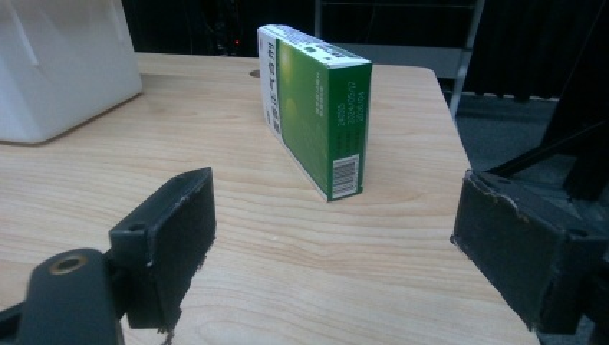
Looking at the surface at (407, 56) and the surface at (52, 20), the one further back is the surface at (407, 56).
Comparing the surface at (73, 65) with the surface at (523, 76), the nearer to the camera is the surface at (73, 65).
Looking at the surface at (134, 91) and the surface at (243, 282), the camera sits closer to the surface at (243, 282).
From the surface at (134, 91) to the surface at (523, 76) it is 194 centimetres.
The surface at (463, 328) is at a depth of 14 centimetres.
